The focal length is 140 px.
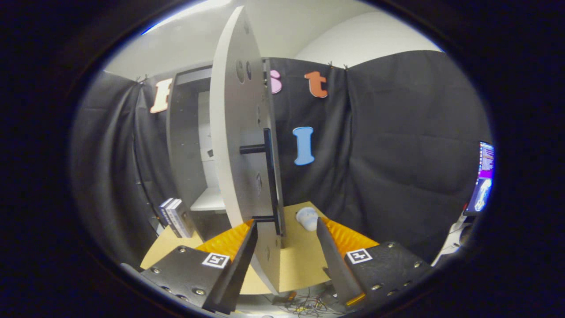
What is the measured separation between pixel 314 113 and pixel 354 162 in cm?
59.4

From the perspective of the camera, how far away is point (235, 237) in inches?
4.20

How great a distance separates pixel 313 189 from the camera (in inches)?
46.93

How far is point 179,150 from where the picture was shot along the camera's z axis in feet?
1.507

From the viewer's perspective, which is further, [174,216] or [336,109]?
[336,109]

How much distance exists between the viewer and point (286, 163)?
3.554 feet

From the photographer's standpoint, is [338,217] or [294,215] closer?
[294,215]

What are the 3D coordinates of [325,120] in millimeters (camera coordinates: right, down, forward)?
(326, -415, 1099)

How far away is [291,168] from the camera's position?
1.106 m

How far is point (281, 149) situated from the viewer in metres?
1.046

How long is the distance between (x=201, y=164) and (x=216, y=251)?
0.746 metres

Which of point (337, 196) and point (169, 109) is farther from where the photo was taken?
point (337, 196)

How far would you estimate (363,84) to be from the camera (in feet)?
3.000

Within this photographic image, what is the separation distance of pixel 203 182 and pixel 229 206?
671 millimetres

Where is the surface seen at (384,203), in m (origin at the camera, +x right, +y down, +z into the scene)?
(0.764, 0.348, 0.892)

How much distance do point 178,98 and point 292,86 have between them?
822 mm

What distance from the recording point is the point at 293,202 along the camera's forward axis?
3.859 ft

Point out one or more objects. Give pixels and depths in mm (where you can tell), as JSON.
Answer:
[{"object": "cabinet door", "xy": [241, 146]}, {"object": "lit screen", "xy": [483, 176]}, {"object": "tan bench", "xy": [299, 261], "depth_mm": 510}, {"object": "pale ceiling", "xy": [309, 30]}]
